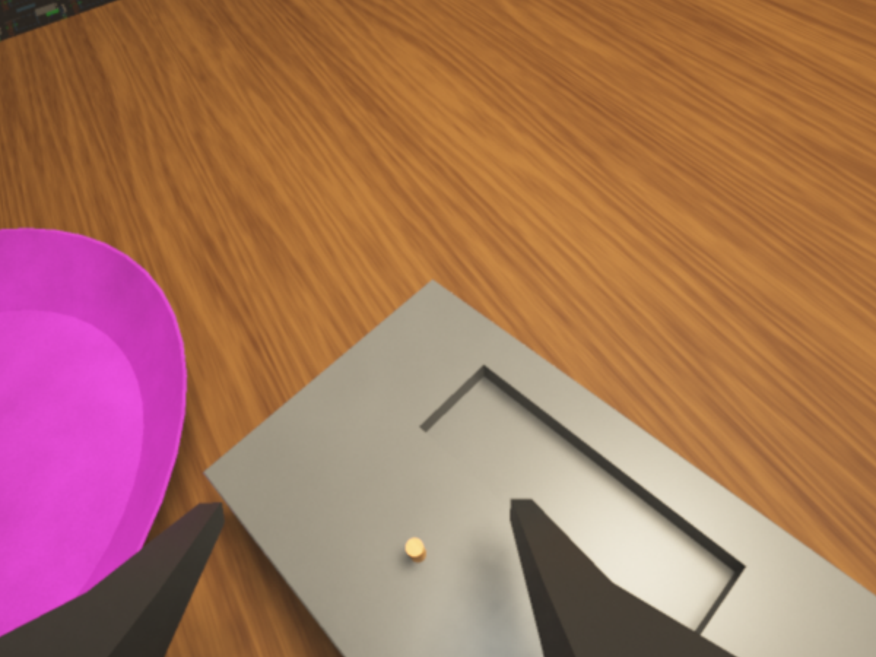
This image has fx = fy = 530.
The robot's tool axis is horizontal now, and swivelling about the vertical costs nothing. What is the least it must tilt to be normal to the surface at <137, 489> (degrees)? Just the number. 51
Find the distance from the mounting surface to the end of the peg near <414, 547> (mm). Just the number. 9
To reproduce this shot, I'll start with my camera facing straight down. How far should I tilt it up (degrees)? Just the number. 35
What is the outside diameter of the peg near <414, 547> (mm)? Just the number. 5
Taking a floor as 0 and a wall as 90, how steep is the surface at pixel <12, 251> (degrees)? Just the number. 42
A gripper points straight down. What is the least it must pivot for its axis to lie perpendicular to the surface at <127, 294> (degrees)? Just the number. 41
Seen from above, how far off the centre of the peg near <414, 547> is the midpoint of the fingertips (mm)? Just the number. 10
